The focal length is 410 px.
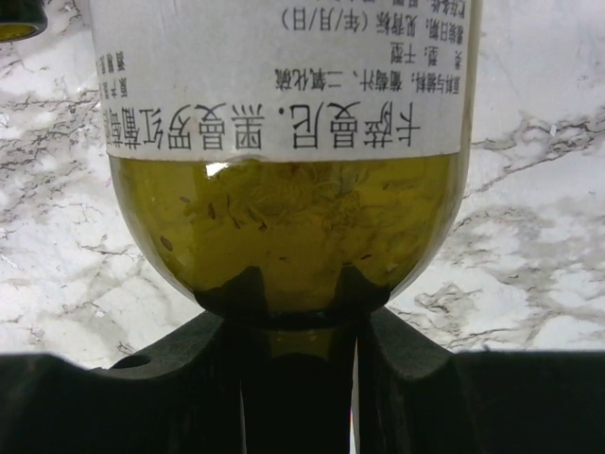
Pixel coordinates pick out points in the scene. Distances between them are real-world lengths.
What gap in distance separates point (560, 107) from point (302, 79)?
174 mm

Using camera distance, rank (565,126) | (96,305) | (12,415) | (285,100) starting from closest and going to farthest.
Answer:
(12,415)
(285,100)
(565,126)
(96,305)

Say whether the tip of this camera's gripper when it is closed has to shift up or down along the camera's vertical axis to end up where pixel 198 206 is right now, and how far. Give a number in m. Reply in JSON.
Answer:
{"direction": "up", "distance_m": 0.024}

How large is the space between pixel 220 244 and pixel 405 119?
4.1 cm

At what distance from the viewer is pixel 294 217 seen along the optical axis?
7.5 centimetres

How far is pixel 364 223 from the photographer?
0.078 meters

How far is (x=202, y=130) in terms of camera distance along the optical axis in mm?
71

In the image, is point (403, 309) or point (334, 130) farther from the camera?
point (403, 309)

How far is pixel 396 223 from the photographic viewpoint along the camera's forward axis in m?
0.080

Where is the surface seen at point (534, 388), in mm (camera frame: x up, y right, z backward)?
(-13, 18, -31)

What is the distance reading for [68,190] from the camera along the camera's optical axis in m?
0.235

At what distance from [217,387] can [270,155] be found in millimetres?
48

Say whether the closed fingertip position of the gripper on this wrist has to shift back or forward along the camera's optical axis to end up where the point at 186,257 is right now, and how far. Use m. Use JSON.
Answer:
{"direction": "back", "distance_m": 0.067}

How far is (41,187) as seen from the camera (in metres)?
0.236

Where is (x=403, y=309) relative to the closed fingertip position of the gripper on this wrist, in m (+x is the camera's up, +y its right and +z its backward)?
(-0.028, 0.057, -0.084)

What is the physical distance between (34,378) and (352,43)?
2.40 inches

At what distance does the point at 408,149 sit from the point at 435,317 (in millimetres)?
180

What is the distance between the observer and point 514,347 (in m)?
0.233

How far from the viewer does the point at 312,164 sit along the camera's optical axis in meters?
0.071

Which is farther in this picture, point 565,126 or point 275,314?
point 565,126

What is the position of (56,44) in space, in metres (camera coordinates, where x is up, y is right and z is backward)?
(0.091, -0.123, -0.208)

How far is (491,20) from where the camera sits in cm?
17.9

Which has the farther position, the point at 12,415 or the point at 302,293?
the point at 302,293

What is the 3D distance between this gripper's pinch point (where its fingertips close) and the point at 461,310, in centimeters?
12.3

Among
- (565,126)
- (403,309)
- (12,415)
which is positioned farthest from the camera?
(403,309)

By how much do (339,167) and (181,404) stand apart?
0.046 metres

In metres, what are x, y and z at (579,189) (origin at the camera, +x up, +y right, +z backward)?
(0.019, 0.139, -0.198)
